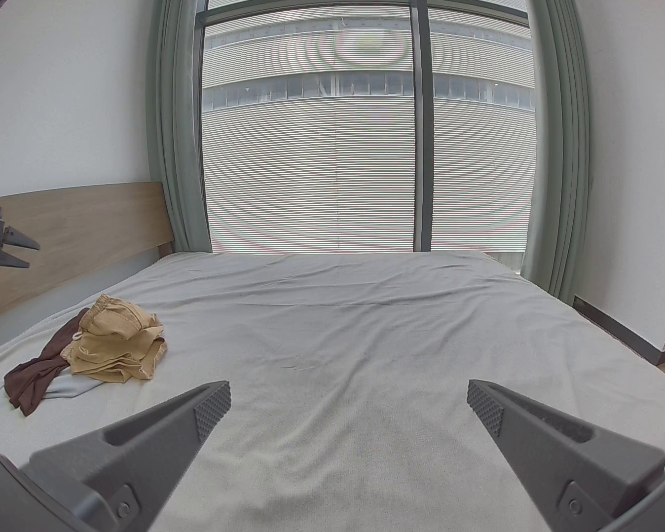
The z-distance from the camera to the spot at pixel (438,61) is 117.1 cm.
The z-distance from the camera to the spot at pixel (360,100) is 136.5 cm.
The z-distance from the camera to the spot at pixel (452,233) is 144.8 cm.
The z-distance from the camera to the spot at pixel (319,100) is 138.1 cm.
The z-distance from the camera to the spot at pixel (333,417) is 41.5 cm.
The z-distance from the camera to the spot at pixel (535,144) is 121.7 cm.
